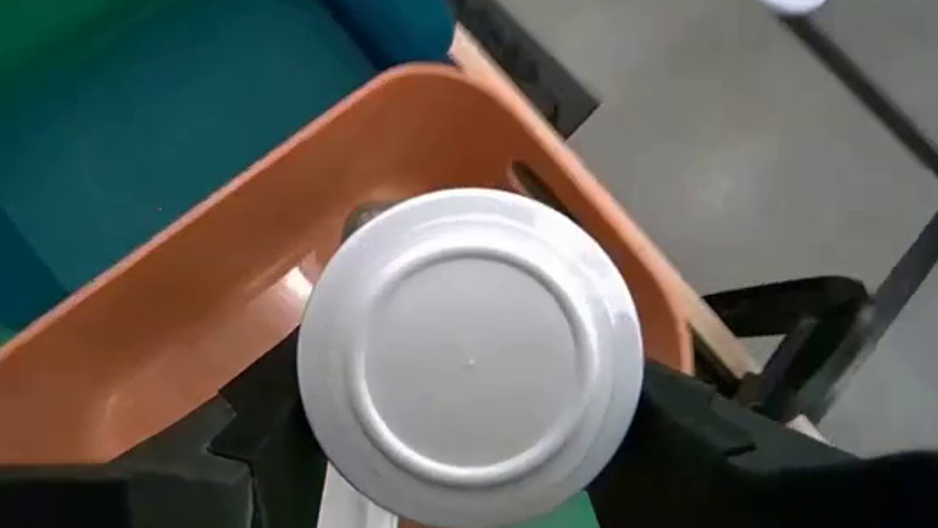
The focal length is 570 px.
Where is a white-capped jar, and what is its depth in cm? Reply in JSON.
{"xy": [469, 348], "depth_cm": 7.5}
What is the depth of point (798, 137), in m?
1.332
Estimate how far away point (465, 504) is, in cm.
7.5
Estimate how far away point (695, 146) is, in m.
1.285
